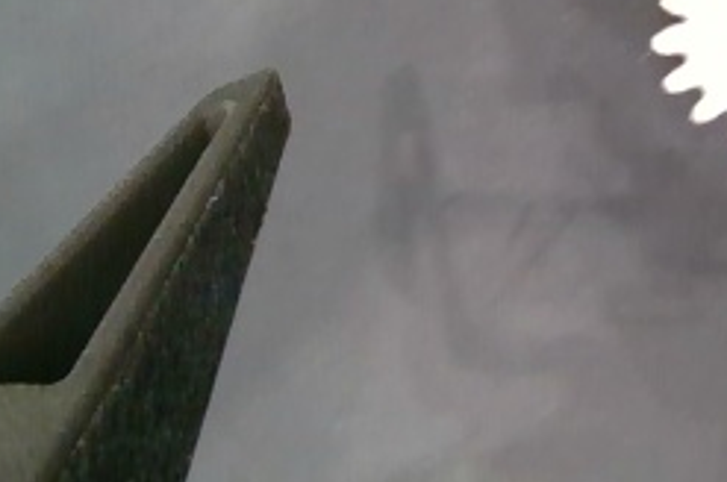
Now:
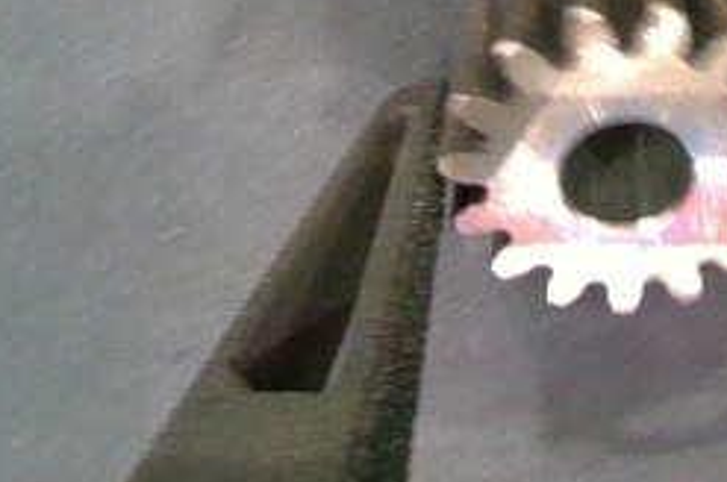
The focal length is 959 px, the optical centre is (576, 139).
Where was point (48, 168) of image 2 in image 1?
[368, 45]
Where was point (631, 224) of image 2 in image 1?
out of view
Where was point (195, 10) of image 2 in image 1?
out of view
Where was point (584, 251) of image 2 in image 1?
out of view
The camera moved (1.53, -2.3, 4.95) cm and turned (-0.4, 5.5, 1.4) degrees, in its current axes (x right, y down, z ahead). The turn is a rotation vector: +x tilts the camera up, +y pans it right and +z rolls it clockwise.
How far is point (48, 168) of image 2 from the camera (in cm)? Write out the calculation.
Same point in image 1: (368, 45)
Lens distortion: small
With the camera's turn undone = (368, 45) rotated by (0.4, -5.5, -1.4) degrees = (267, 42)
Parallax in x = 267 - 48 = 219 px
Pixels from centre = 267 - 576 = -309 px
Depth = (focal length × move right - pixels from centre × move ahead) / parallax = (959 × 1.53 - (-309) × 4.95) / 219 = (1467.27 - (-1529.55)) / 219 = 2996.82 / 219 = 13.7 cm
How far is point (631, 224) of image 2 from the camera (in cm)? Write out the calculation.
Same point in image 1: out of view, so can't triangulate
Depth by eye ≈ 11.3 cm
